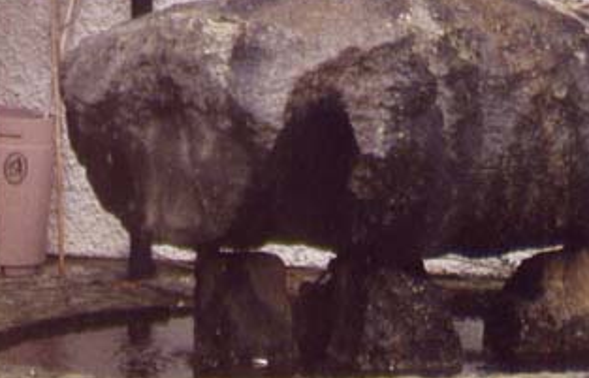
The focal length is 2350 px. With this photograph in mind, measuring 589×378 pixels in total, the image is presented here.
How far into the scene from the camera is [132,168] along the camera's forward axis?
8.65 meters

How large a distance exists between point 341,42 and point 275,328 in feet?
3.86

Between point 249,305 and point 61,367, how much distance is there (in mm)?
763

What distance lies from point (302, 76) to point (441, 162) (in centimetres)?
61

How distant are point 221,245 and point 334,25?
92 cm

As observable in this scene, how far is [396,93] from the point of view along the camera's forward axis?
8.41 metres

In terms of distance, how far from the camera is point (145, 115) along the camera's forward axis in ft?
27.8

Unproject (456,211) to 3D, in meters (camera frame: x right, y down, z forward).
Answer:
(0.60, 0.08, 8.67)

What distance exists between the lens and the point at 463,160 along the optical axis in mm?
8600

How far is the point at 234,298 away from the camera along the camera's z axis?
8.89 meters

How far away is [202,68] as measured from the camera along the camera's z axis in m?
8.35

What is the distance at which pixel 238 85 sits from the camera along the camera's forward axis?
27.3ft

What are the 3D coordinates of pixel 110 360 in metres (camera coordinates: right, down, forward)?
(-0.72, 0.67, 9.25)

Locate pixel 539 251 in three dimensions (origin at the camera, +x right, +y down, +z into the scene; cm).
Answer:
(108, 27, 1034)

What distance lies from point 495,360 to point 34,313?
225 centimetres

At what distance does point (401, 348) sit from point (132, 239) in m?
3.06

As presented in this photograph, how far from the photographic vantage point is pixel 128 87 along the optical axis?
849cm

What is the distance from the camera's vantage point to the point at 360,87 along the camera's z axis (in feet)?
27.6
